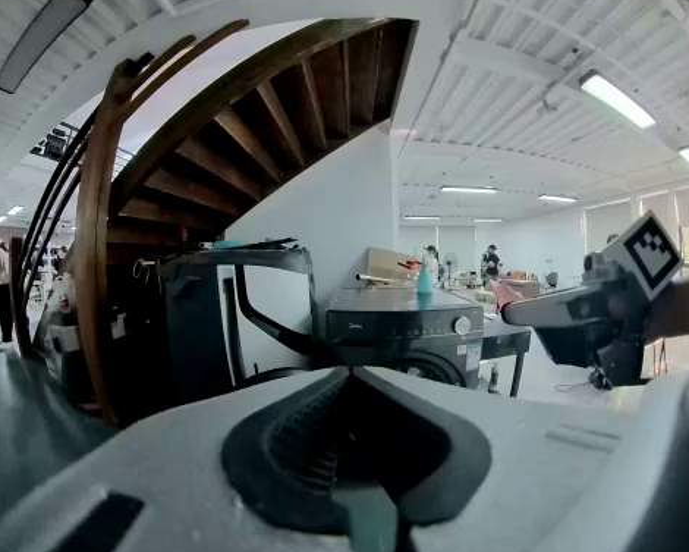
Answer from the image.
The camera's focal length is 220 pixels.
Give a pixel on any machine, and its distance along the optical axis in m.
[415, 328], 0.758 m
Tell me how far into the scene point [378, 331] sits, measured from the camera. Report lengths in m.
0.767 m.
